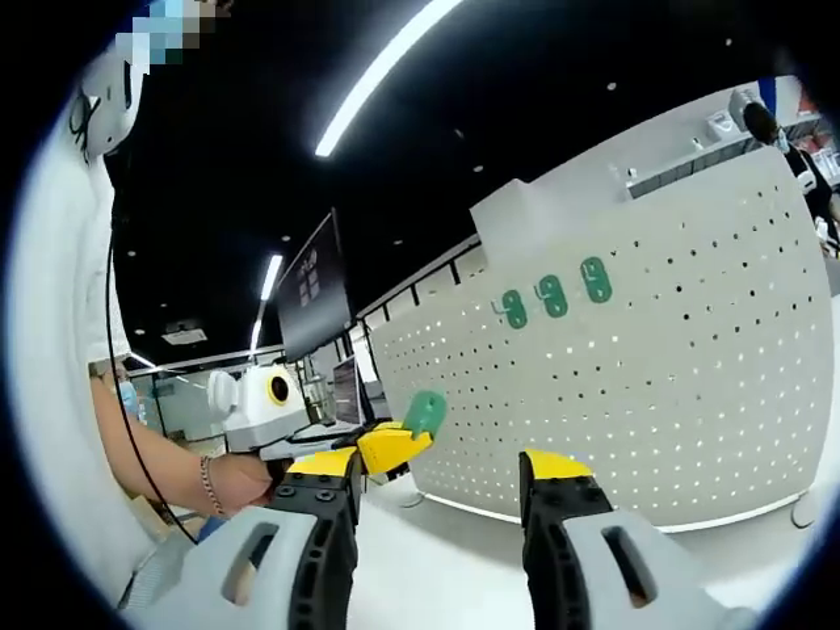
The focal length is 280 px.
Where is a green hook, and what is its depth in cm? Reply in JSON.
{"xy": [424, 414], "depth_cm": 18.3}
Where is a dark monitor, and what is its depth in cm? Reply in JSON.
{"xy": [315, 282], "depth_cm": 81.8}
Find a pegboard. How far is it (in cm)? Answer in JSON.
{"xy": [656, 381], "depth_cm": 19.7}
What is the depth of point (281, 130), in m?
1.52
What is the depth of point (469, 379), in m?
0.38
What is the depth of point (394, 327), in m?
0.49
